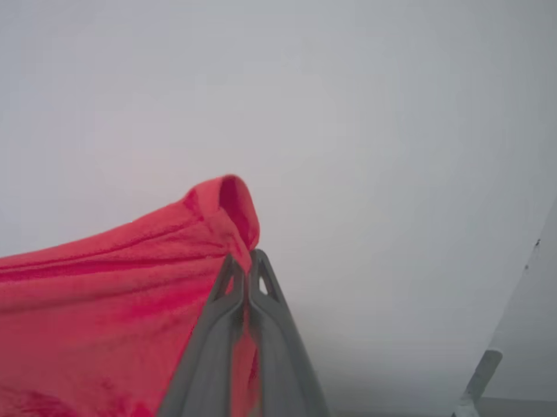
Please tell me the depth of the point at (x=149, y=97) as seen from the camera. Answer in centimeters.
Roughly 25.0cm

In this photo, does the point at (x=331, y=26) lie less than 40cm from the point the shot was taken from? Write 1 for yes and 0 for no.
1

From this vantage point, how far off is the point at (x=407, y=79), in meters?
Roughly 0.306m

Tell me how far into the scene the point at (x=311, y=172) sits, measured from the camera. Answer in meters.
Roughly 0.279m

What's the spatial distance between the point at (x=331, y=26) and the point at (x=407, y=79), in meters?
Roughly 0.093m

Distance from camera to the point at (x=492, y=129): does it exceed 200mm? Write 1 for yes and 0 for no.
1

